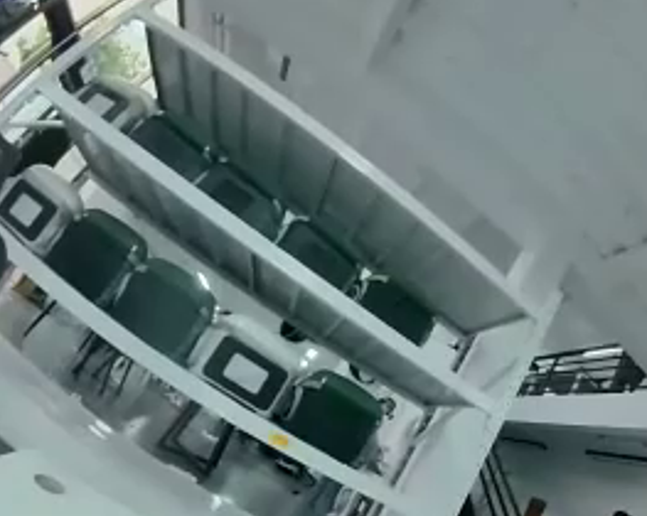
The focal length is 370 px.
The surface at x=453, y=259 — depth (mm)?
1515 millimeters
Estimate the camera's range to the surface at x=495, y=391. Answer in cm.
131.5 centimeters
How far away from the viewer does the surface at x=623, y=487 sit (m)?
3.354 meters
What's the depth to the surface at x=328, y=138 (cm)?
150.6 centimeters
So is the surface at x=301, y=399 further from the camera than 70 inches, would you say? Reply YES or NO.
NO
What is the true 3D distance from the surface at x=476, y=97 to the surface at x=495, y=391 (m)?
1.854 meters
